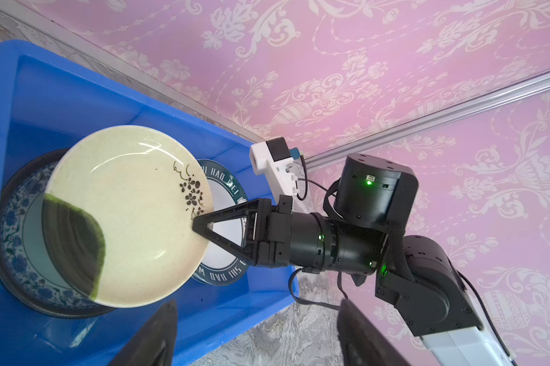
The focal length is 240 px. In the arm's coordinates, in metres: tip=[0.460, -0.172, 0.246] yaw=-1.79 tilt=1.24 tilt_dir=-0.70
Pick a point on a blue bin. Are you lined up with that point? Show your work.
Blue bin: at (9, 349)
Going straight down, the gripper lands at: (49, 322)
Error right in the picture ≈ -0.020 m
Error up in the picture ≈ -0.017 m
Picture right, in the arm's axes = (cos(yaw), sin(yaw)) = (cos(-1.79), sin(-1.79)) = (-0.217, -0.976)
Picture up, in the arm's axes = (-sin(yaw), cos(yaw)) = (0.976, -0.217)
Move = error right · picture right + error up · picture up = -0.020 · (-0.217, -0.976) + (-0.017) · (0.976, -0.217) = (-0.012, 0.023) m
Goal = tip + move = (0.460, -0.172) + (-0.012, 0.023) = (0.448, -0.149) m
Distance to move = √((-0.012)² + 0.023²) = 0.026 m
Lined up (within 0.02 m)? 0.026 ≥ 0.02, so no
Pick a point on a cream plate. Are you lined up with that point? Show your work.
Cream plate: at (128, 192)
Going straight down, the gripper lands at: (49, 322)
Error right in the picture ≈ 0.004 m
Error up in the picture ≈ 0.100 m
Picture right, in the arm's axes = (cos(yaw), sin(yaw)) = (cos(-1.79), sin(-1.79)) = (-0.217, -0.976)
Picture up, in the arm's axes = (-sin(yaw), cos(yaw)) = (0.976, -0.217)
Move = error right · picture right + error up · picture up = 0.004 · (-0.217, -0.976) + 0.100 · (0.976, -0.217) = (0.097, -0.026) m
Goal = tip + move = (0.460, -0.172) + (0.097, -0.026) = (0.557, -0.198) m
Distance to move = √(0.097² + (-0.026)²) = 0.100 m
Lined up (within 0.02 m)? 0.100 ≥ 0.02, so no
